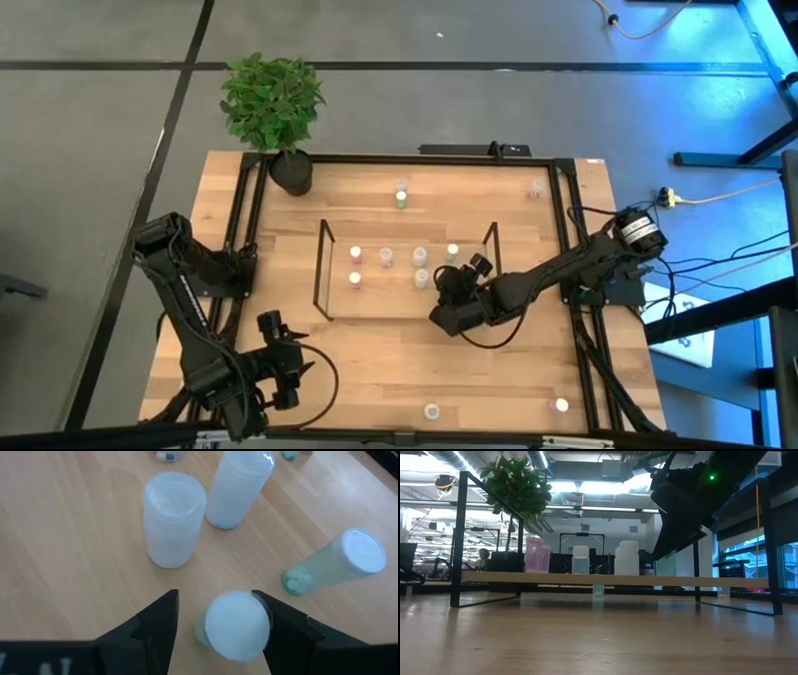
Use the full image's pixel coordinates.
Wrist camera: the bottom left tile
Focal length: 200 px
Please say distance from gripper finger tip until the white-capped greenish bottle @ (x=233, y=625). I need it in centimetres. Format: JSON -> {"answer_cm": 3.1}
